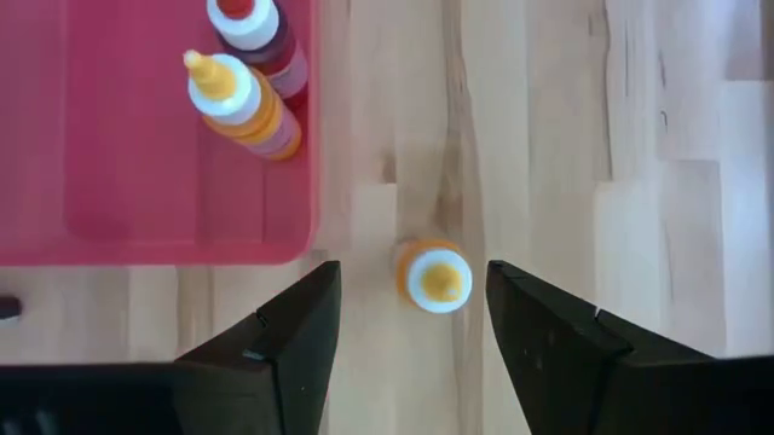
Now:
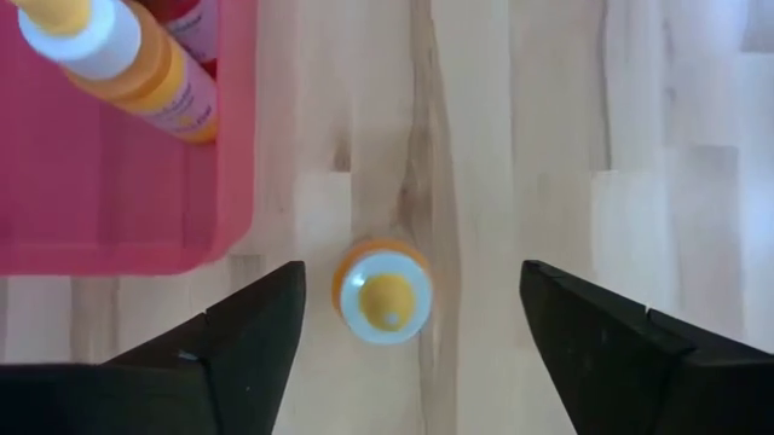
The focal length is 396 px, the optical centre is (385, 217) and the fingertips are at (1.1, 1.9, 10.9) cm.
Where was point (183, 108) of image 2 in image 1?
[275, 139]
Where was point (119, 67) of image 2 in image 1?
[245, 118]
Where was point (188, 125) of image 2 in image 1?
[274, 149]
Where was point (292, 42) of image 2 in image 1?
[348, 78]
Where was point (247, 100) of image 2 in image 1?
[316, 128]
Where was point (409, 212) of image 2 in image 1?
[444, 216]
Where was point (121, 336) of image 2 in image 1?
[216, 315]
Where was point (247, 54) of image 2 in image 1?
[316, 91]
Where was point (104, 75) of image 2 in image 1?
[234, 123]
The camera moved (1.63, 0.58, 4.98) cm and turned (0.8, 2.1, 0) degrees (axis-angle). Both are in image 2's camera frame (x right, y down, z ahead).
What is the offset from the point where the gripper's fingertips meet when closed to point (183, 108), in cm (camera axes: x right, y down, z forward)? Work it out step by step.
Same point in image 1: (275, 139)
Lens distortion: small
Without the rotation = (275, 139) rotated by (-0.8, -2.1, 0) degrees = (260, 144)
Shift in x = 260 - 183 = 77 px
Pixels from centre = 260 - 385 = -125 px
Depth = (focal length · move right - pixels from centre · move ahead) / shift = (396 · 1.63 - (-125) · 4.98) / 77 = (645.48 - (-622.5)) / 77 = 1267.98 / 77 = 16.5 cm
Right of the camera = (x - centre x) · depth / focal length = (183 - 385) · 16.5 / 396 = -8.4 cm
Down from the camera = (y - centre y) · depth / focal length = (108 - 217) · 16.5 / 396 = -4.5 cm
From the fingertips = (right, down, depth) - fingertips = (-8.4, -4.5, 16.5) - (1.1, 1.9, 10.9) = (-9.5, -6.4, 5.6) cm
Would closing now pinch that exact spot? no
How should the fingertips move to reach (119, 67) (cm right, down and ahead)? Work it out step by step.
Same point in image 1: (245, 118)
Lens distortion: small
Without the rotation = (245, 118) rotated by (-0.8, -2.1, 0) degrees = (229, 123)
Shift in x = 229 - 119 = 110 px
Pixels from centre = 229 - 385 = -156 px
Depth = (focal length · move right - pixels from centre · move ahead) / shift = (396 · 1.63 - (-156) · 4.98) / 110 = (645.48 - (-776.88)) / 110 = 1422.36 / 110 = 12.9 cm
Right of the camera ≈ -8.8 cm
Down from the camera ≈ -5.0 cm
From the fingertips = (right, down, depth) - fingertips = (-8.8, -5.0, 12.9) - (1.1, 1.9, 10.9) = (-9.9, -6.9, 2.0) cm
Would closing now pinch that exact spot? no
